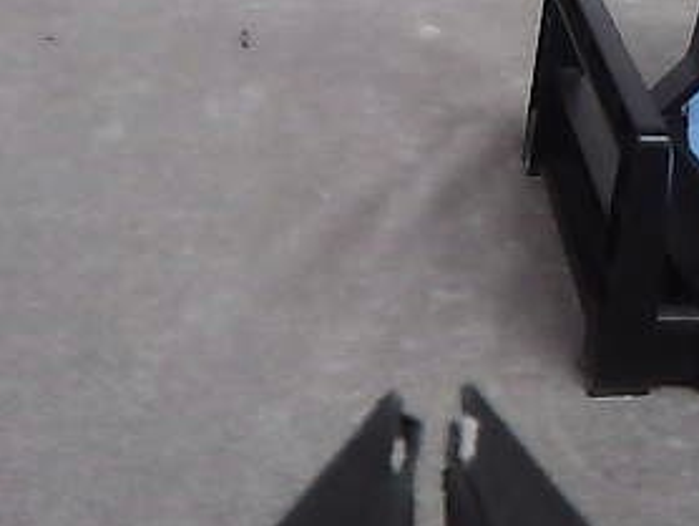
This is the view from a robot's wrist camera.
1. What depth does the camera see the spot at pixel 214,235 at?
It's roughly 36 centimetres from the lens.
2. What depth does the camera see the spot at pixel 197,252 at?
It's roughly 35 centimetres from the lens.
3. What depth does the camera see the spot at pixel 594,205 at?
It's roughly 31 centimetres from the lens.
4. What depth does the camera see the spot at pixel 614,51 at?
It's roughly 29 centimetres from the lens.
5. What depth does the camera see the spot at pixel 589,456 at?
It's roughly 29 centimetres from the lens.
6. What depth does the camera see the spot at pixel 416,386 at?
It's roughly 31 centimetres from the lens.
